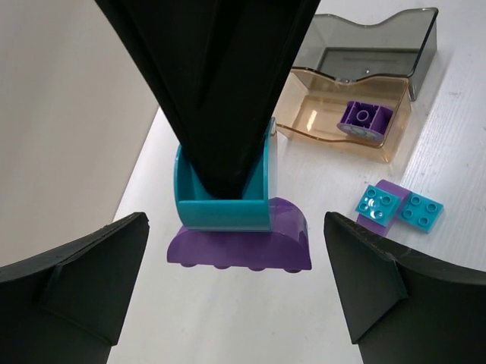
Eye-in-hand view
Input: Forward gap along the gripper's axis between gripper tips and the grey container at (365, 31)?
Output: 31.3 centimetres along the approach axis.
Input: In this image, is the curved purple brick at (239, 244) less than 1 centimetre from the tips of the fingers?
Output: No
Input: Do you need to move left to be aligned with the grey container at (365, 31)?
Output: No
